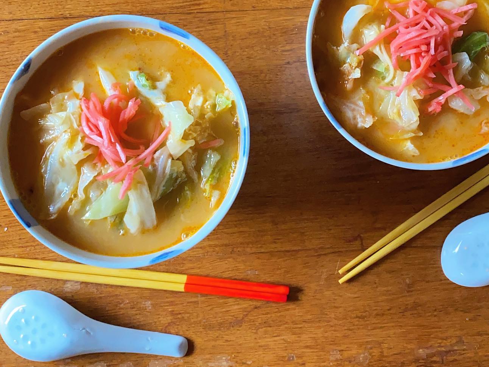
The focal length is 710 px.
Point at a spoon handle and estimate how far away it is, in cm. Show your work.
Pixel: (133, 340)
Opposite edges: (89, 335), (186, 347)
Apparent span = sqrt((186 - 89)**2 + (347 - 335)**2) = 98 px
True span ~ 7.2 cm
Distance from the camera = focal length * true span / apparent span = 710 * 7.2 / 98 = 52.2 cm
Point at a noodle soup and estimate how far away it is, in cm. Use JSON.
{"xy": [425, 47], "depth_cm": 46.1}
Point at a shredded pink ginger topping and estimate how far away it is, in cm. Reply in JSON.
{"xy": [424, 45], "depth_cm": 46.2}
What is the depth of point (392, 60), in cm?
46.9
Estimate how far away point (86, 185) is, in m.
0.464
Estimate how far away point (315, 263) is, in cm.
53.3
